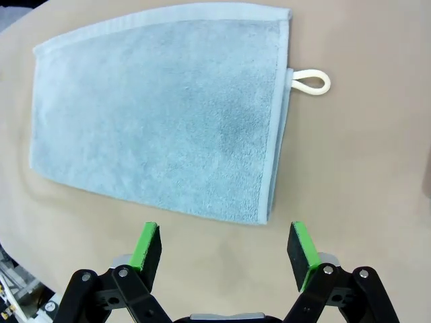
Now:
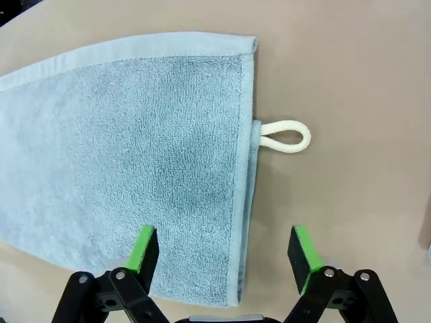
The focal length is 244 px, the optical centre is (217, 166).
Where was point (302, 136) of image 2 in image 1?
[323, 82]
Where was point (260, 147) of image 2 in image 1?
[291, 88]
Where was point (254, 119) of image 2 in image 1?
[288, 67]
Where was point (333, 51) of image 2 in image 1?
[347, 22]
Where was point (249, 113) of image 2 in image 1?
[284, 62]
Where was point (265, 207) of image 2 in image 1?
[294, 136]
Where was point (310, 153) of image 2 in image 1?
[329, 96]
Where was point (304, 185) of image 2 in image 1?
[324, 120]
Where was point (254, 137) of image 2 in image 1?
[287, 80]
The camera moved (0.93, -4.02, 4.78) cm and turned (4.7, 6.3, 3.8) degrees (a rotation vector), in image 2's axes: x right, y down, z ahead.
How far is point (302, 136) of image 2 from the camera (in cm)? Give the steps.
Same point in image 1: (323, 82)
Lens distortion: too large to triangulate
Estimated depth ~ 14.7 cm
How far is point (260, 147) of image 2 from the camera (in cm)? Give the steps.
Same point in image 1: (291, 88)
Lens distortion: too large to triangulate
Estimated depth ~ 15.3 cm
